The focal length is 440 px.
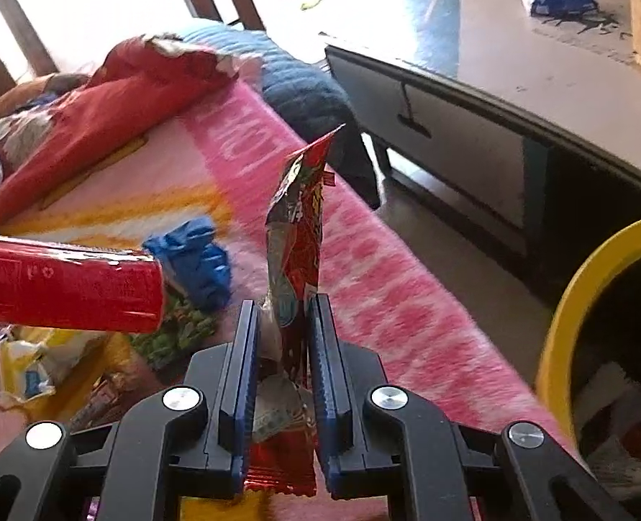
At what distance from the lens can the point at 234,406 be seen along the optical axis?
0.267ft

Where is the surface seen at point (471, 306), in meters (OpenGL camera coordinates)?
(0.308, -0.099, -0.870)

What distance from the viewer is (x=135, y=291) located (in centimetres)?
15.6

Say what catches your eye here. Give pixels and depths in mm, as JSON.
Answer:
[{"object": "blue crumpled bag", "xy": [192, 256], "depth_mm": 261}, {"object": "red foil snack wrapper", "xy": [299, 227], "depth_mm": 123}, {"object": "white table", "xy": [552, 76], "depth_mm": 568}]

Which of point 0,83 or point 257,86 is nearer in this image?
point 257,86

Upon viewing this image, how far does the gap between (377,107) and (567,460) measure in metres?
0.96

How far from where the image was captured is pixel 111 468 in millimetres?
62

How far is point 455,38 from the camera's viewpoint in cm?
73.6

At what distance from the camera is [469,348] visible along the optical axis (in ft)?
0.70

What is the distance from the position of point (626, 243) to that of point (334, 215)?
0.731 feet

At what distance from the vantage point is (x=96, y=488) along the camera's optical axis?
6.7cm

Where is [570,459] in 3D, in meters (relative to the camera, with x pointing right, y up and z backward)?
(0.046, -0.037, -0.066)

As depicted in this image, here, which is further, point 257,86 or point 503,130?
point 257,86

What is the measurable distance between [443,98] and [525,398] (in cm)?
61.6

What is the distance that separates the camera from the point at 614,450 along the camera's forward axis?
33.3 cm

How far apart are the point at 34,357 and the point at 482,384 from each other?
27.5 cm

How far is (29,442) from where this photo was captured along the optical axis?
63mm

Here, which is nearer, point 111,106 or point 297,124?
point 111,106
